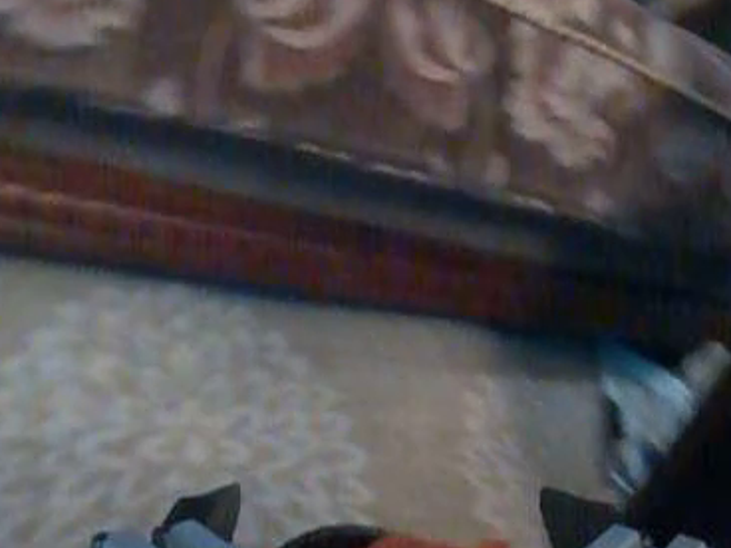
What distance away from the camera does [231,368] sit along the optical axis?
859 mm

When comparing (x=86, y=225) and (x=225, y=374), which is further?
(x=225, y=374)

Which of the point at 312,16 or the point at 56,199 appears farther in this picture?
the point at 56,199

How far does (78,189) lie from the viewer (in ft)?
2.36

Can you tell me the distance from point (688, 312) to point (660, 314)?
8.1 cm

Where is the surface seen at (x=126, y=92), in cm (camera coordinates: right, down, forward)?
(-22.1, -12.6, 59.9)

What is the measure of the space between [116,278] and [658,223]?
0.78m

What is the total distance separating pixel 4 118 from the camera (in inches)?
25.99

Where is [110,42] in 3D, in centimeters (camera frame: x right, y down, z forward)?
(-22.5, -15.3, 57.1)

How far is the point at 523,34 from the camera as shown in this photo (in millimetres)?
757

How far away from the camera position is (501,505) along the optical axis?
0.92m

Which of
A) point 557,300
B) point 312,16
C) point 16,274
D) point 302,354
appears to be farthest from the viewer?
point 557,300

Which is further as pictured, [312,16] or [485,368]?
[485,368]

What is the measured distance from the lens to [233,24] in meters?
0.61

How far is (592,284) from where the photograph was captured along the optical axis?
112.6 centimetres

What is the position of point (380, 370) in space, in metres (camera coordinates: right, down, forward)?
(0.023, 0.111, 0.996)

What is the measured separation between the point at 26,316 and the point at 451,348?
0.66 metres

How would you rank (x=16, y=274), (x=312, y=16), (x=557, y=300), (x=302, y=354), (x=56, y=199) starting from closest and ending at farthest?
(x=312, y=16) < (x=56, y=199) < (x=16, y=274) < (x=302, y=354) < (x=557, y=300)

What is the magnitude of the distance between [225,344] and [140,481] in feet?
0.72

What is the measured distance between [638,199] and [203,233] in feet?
2.00

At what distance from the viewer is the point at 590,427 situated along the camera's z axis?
3.777 feet

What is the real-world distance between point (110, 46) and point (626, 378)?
3.593 feet

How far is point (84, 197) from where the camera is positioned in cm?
72.3
